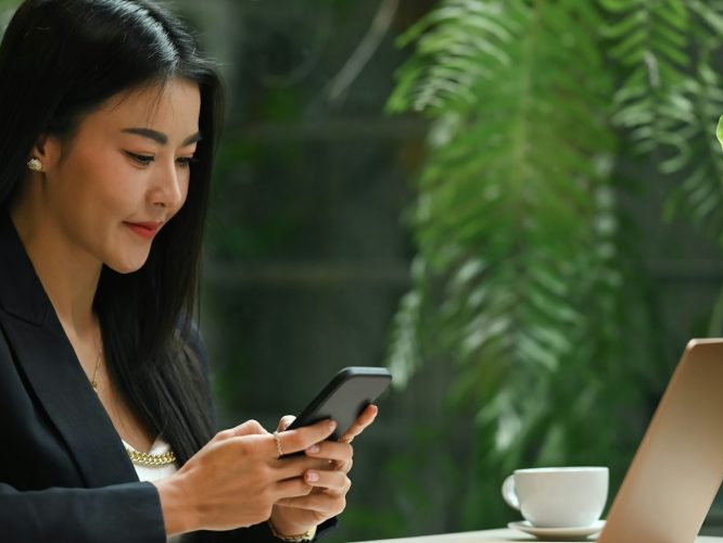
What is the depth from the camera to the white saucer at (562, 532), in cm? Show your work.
Edges: (508, 527), (603, 525)
Physical size across the view ~ 9.1 cm
Apparent size = sqrt((603 - 508)**2 + (527 - 525)**2) = 95 px
Focal length ~ 2870 px
Distance from the camera = focal length * physical size / apparent size = 2870 * 9.1 / 95 = 274.9 cm
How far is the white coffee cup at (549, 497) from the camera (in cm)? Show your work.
Edges: (501, 494), (608, 494)
Physical size across the view ~ 10.0 cm
Apparent size = 608 - 501 = 107 px
Distance from the camera = focal length * physical size / apparent size = 2870 * 10.0 / 107 = 268.2 cm
